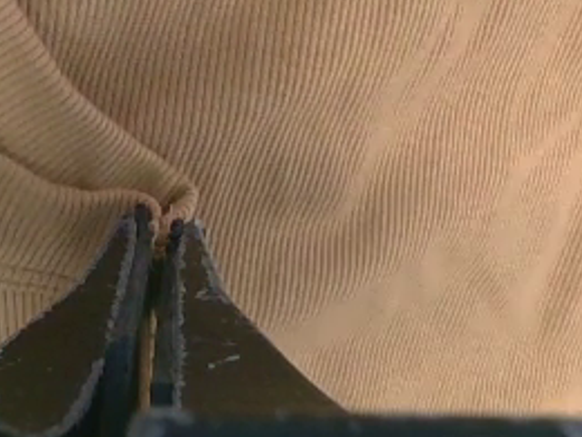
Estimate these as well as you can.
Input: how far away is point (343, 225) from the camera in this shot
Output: About 18.4 centimetres.
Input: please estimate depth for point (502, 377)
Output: About 23.3 centimetres.
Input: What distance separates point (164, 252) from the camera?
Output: About 13.3 centimetres.
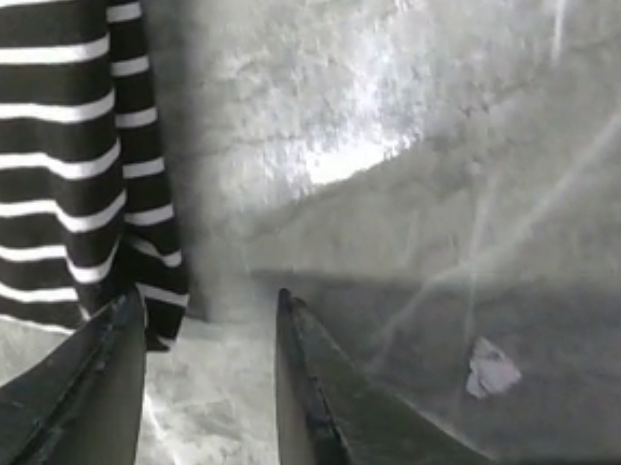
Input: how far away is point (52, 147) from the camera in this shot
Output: About 15.2 centimetres.
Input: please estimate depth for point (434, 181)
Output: About 12.8 centimetres.
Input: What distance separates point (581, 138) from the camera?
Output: About 11.3 centimetres.
